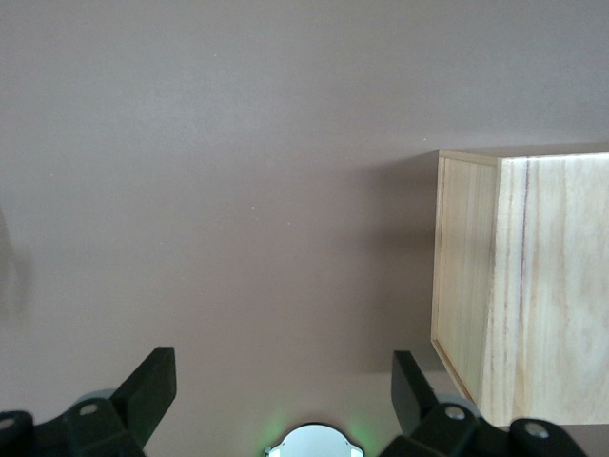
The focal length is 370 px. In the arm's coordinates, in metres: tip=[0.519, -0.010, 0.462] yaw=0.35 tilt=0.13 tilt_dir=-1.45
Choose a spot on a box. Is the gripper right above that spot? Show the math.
Box: pixel (533, 285)
Spot straight below the gripper: (309, 210)
Offset right in the picture ≈ 0.268 m
Offset up in the picture ≈ -0.060 m
Picture right, in the arm's axes = (cos(yaw), sin(yaw)) = (cos(0.35), sin(0.35)) = (0.939, 0.343)
Picture up, in the arm's axes = (-sin(yaw), cos(yaw)) = (-0.343, 0.939)
Move = offset right × picture right + offset up × picture up = 0.268 × (0.939, 0.343) + (-0.060) × (-0.343, 0.939) = (0.272, 0.036) m
New position = tip + move = (0.519, -0.010) + (0.272, 0.036) = (0.791, 0.026) m
Distance to move = √(0.272² + 0.036²) = 0.274 m
Lined up (within 0.02 m)? 0.274 ≥ 0.02, so no
